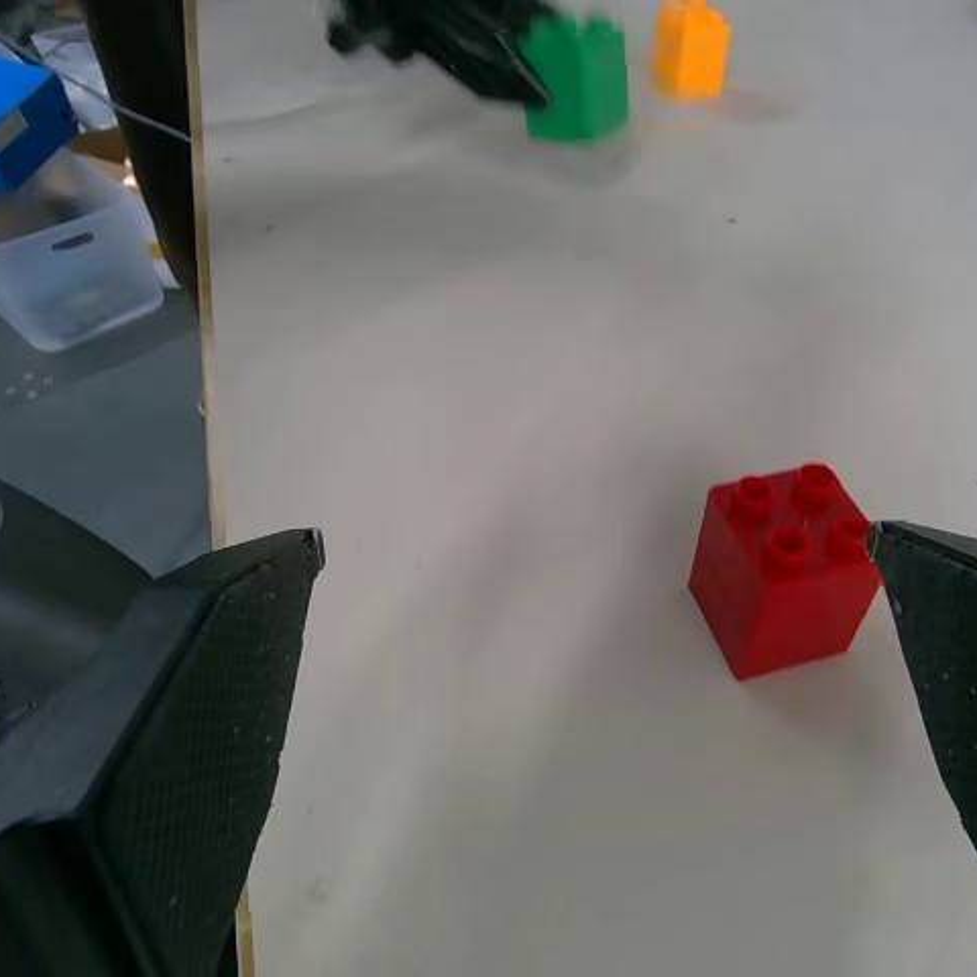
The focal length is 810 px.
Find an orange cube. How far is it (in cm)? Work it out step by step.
Position in the image: (691, 49)
Opposite edges: (656, 47), (727, 53)
Span in the image = √((727 − 656)² + (53 − 47)²) = 71 px
Actual span ≈ 3.8 cm
Depth = focal length × actual span / span in the image = 810 × 3.8 / 71 = 43.4 cm
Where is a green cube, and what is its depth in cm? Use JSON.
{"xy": [579, 60], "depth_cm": 33.2}
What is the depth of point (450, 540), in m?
0.217
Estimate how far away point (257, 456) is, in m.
0.240
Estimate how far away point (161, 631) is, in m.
0.069
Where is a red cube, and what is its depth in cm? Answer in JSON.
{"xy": [786, 579], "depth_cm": 16.4}
